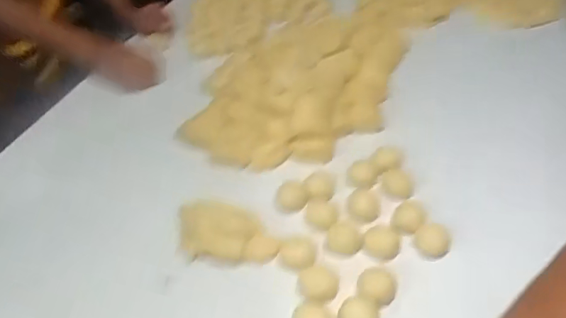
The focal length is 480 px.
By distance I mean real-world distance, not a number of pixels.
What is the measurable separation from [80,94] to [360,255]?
1.868 ft

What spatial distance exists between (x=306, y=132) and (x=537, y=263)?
0.96 m

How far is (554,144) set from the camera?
1.30m

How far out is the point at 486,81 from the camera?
120.3 cm

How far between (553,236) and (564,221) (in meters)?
0.05

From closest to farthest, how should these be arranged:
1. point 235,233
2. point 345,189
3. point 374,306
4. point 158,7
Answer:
point 374,306
point 235,233
point 345,189
point 158,7

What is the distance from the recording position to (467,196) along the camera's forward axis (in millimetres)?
1329

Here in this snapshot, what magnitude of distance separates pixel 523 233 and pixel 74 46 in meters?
1.25

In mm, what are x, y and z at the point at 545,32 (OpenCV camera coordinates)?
(650, -314, 1189)

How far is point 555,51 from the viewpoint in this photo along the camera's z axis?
3.993ft

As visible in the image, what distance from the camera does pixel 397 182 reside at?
75.1cm

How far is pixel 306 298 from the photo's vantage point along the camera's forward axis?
1.939 ft

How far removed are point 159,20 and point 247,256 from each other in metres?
0.68

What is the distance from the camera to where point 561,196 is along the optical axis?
1.34 m

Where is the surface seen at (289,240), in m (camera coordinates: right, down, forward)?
(0.009, 0.111, 0.650)

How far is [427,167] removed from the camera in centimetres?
124.0

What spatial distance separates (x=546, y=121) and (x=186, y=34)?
0.96 m

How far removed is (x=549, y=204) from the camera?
4.426 ft

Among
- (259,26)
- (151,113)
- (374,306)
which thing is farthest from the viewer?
(259,26)

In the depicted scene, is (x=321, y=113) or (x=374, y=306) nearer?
(x=374, y=306)

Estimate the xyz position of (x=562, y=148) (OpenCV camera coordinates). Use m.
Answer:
(0.761, -0.028, 1.308)

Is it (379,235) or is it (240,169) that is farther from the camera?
(240,169)

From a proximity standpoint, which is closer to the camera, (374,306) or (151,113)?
(374,306)
